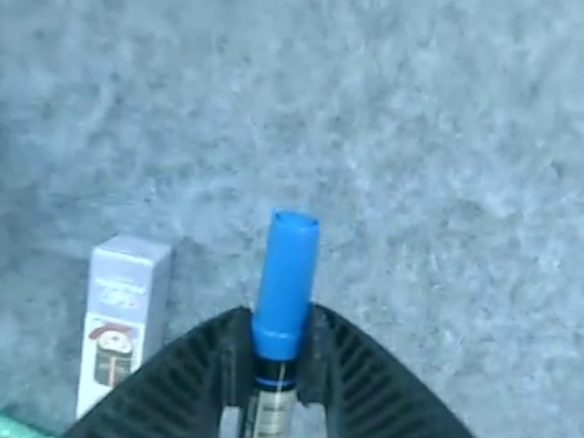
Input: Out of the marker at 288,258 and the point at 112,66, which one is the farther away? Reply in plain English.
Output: Between the marker at 288,258 and the point at 112,66, the object deeper in the scene is the point at 112,66.
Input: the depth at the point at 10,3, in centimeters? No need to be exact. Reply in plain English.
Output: In camera coordinates, the point at 10,3 has a depth of 16 centimeters.
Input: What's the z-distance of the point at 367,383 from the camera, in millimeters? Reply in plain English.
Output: The point at 367,383 lies at roughly 106 millimeters from the camera.
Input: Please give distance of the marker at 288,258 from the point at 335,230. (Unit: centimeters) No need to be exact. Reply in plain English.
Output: The estimated distance from the point at 335,230 to the marker at 288,258 is 4 centimeters.
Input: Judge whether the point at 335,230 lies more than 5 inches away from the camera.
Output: Yes
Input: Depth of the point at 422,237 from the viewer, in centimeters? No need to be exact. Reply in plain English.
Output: The z-distance from the camera to the point at 422,237 is 16 centimeters.
